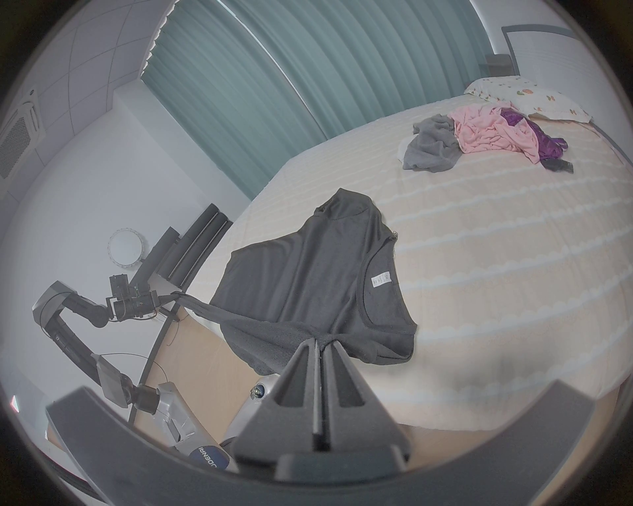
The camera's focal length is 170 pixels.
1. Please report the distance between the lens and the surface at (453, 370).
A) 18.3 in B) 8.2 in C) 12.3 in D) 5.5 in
D
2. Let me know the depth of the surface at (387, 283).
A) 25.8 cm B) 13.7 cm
A
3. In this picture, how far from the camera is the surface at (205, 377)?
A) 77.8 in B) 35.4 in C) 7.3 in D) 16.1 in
B
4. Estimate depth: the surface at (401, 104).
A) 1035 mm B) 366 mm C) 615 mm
A
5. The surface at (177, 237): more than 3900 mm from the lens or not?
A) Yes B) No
B
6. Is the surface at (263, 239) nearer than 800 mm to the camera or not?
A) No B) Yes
B
